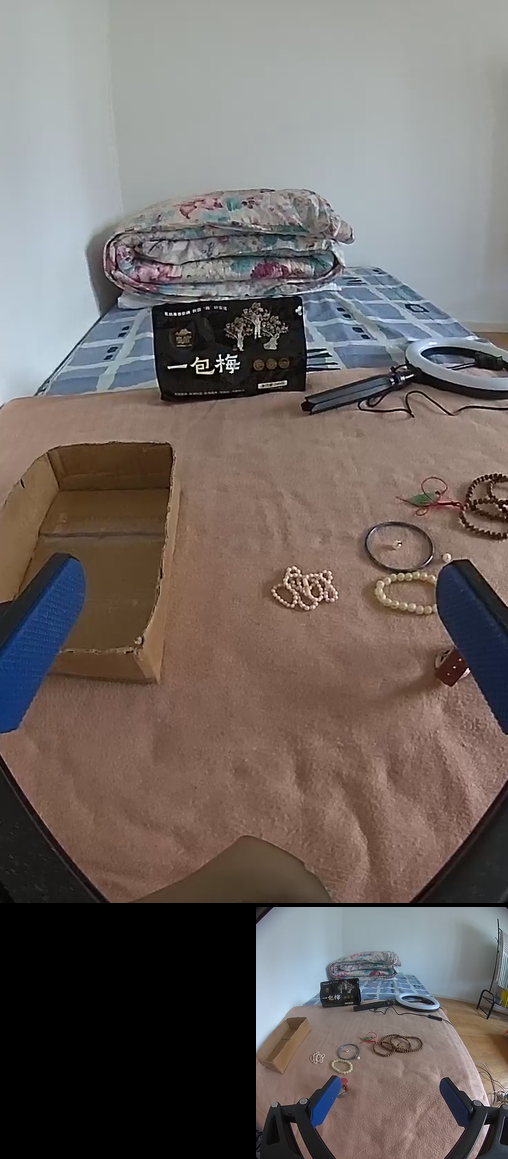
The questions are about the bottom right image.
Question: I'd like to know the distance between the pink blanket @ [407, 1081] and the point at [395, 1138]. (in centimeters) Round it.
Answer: Around 15 cm, point to point.

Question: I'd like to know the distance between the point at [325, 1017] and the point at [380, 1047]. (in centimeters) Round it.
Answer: Around 35 cm, point to point.

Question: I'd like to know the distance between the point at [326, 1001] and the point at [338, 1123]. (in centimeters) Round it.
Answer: Around 61 cm, point to point.

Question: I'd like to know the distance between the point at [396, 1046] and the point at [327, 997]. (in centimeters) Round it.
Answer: Around 50 cm, point to point.

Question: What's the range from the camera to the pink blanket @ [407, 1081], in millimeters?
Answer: Maybe 279 mm.

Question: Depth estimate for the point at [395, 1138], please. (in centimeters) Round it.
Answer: About 17 cm from the camera.

